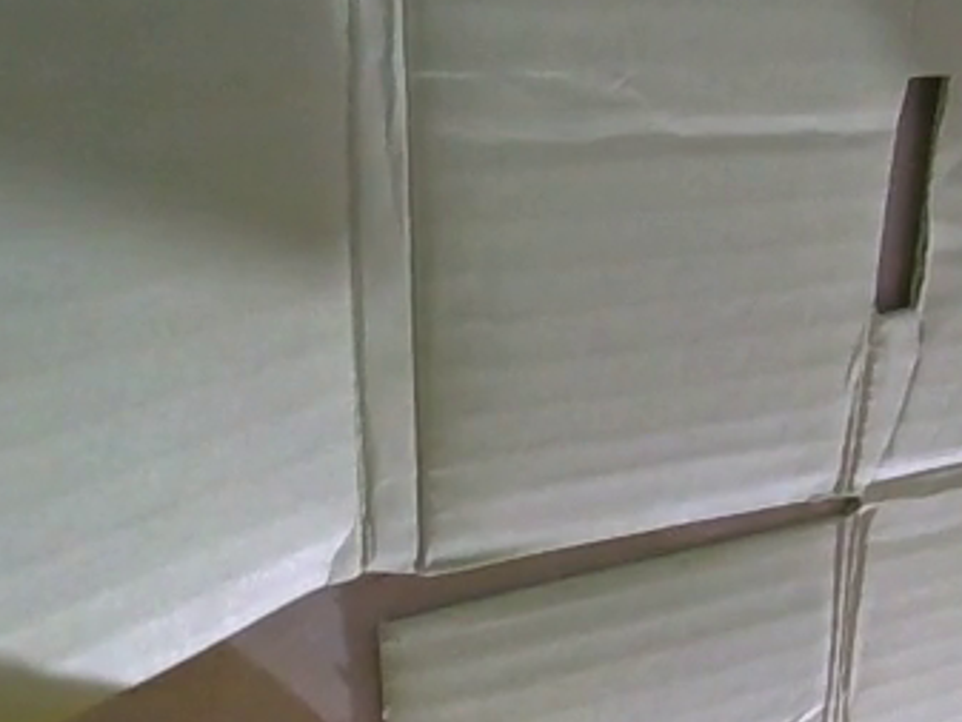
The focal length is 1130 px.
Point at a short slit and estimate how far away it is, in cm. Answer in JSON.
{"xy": [909, 195], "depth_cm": 9.6}
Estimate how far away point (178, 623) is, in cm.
7.9
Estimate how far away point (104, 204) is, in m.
0.069
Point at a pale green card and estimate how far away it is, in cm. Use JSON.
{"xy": [635, 275], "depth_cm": 8.7}
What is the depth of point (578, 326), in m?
0.086
